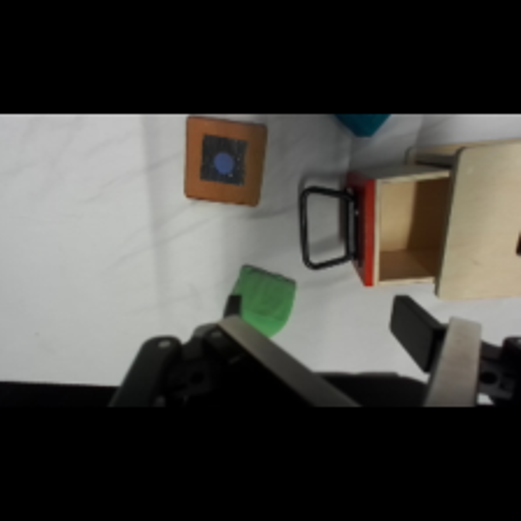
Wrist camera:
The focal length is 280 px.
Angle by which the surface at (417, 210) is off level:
1°
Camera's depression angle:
70°
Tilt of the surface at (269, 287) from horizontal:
39°
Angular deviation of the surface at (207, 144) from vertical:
89°
